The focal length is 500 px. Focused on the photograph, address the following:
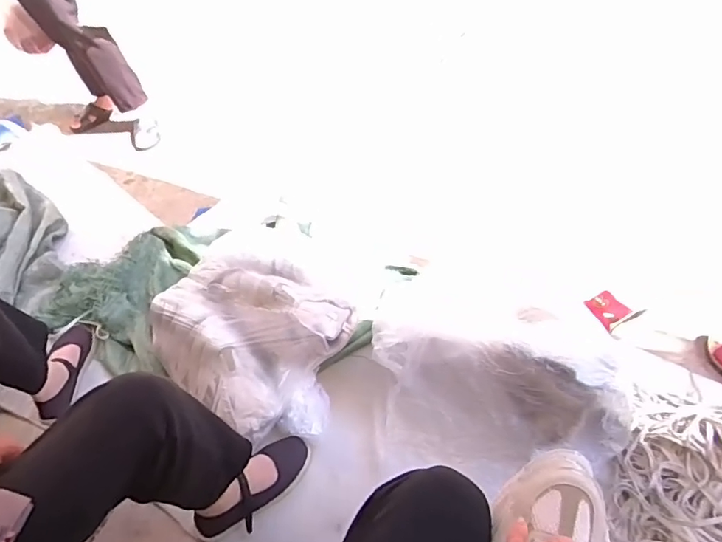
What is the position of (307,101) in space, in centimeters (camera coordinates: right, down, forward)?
(-18.4, -57.6, 168.7)

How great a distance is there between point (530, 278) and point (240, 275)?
73.4cm

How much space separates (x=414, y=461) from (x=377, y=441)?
0.097 metres

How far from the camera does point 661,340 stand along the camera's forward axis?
1.239 metres

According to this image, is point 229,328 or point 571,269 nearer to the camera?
point 229,328

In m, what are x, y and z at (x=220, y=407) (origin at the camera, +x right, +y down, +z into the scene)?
(-0.262, 0.254, 0.916)

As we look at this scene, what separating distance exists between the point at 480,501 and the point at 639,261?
1.135 metres

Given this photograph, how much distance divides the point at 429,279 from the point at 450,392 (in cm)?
40.1

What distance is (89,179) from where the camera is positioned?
1631mm

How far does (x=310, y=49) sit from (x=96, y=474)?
150.7 centimetres

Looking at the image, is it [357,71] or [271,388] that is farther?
[357,71]

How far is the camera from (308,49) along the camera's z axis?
169.4 centimetres

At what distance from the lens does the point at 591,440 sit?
0.838 m

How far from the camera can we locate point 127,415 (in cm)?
59.1

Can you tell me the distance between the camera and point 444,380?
0.909 metres

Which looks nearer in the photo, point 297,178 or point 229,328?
point 229,328

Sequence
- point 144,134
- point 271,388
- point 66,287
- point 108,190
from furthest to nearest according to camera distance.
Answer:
point 144,134 → point 108,190 → point 66,287 → point 271,388

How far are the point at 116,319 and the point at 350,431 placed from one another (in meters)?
0.596

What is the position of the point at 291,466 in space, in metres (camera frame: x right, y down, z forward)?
(-0.131, 0.366, 0.928)

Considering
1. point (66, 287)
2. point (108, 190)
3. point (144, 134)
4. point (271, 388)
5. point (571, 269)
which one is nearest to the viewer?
point (271, 388)

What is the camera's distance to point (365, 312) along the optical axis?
1129 mm

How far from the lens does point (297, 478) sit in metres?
0.973

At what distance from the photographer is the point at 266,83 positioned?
1.720 meters
